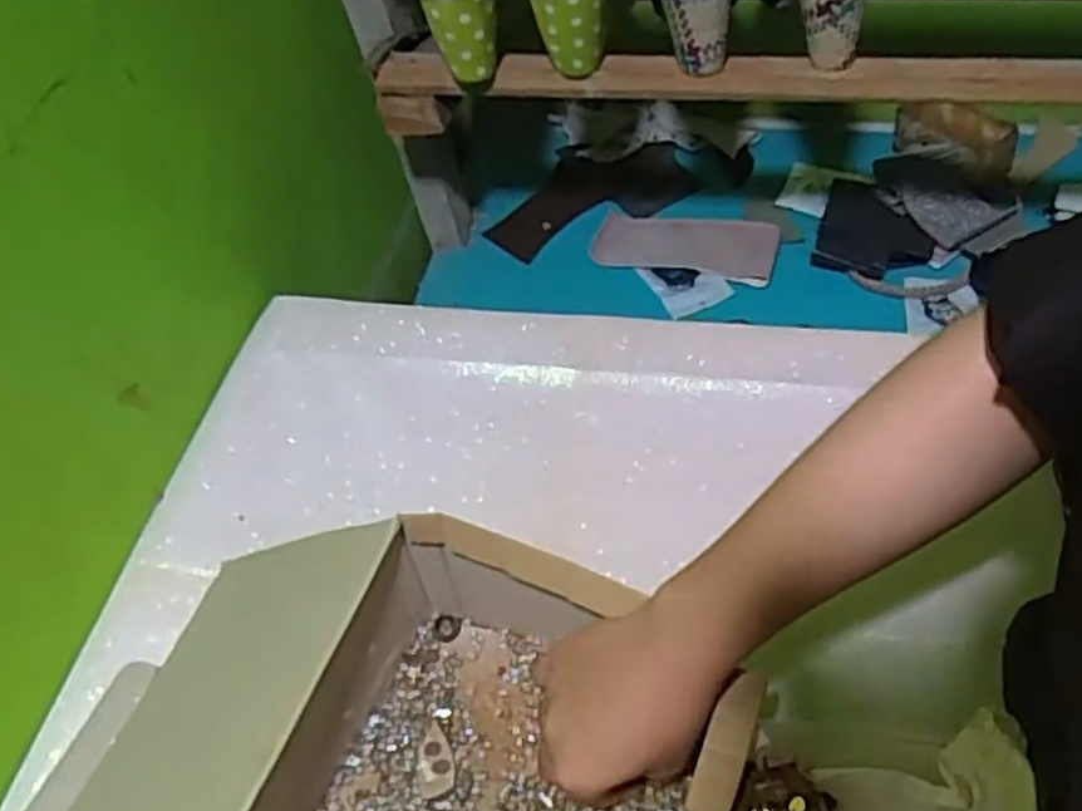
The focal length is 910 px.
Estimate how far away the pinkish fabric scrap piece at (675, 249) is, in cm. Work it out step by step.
Endpoints: (597, 232), (776, 256)
True size ≈ 18.8 cm
Apparent size = √((776 - 597)² + (256 - 232)²) = 181 px
Depth = focal length × true size / apparent size = 910 × 18.8 / 181 = 94.5 cm
